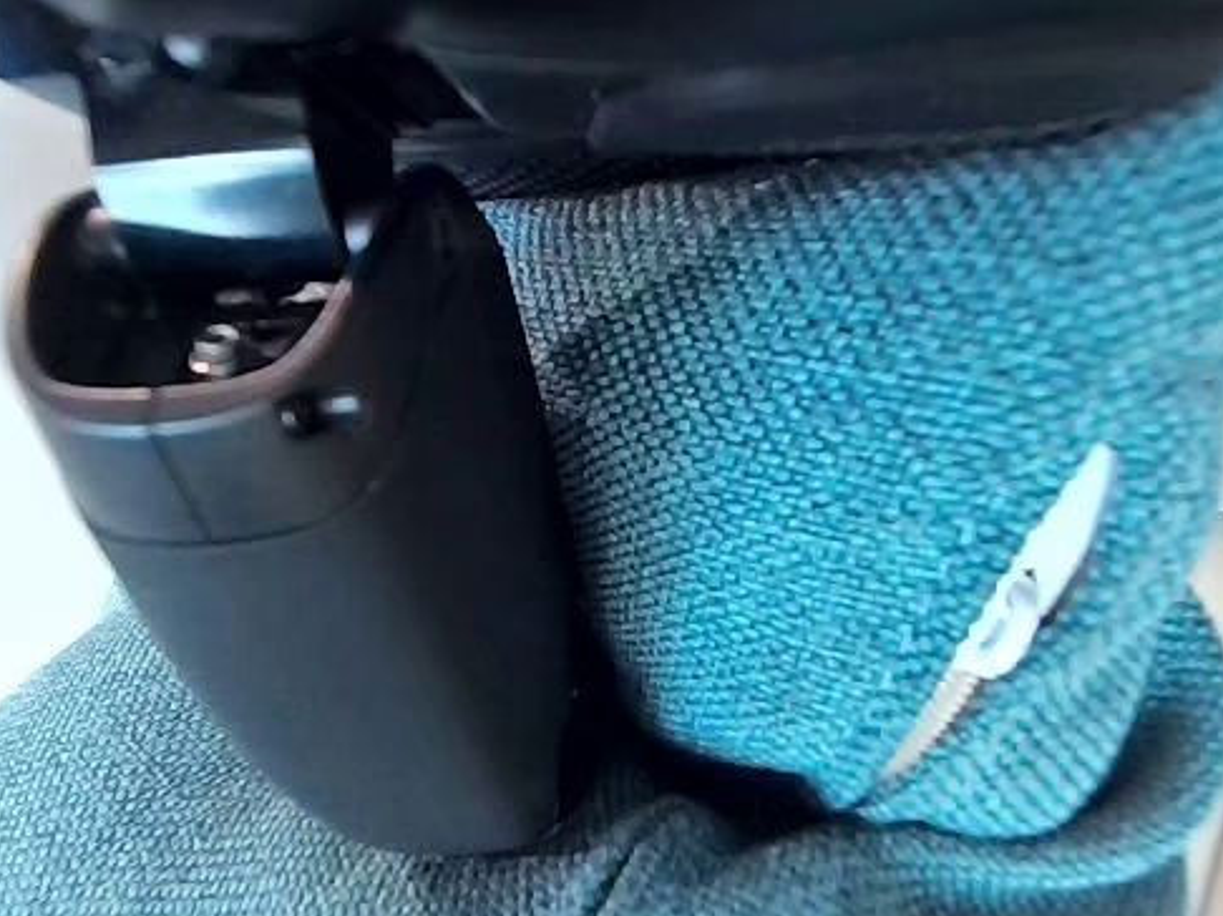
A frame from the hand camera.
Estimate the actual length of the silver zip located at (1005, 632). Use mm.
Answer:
29 mm
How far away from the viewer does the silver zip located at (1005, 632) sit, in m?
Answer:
0.06 m
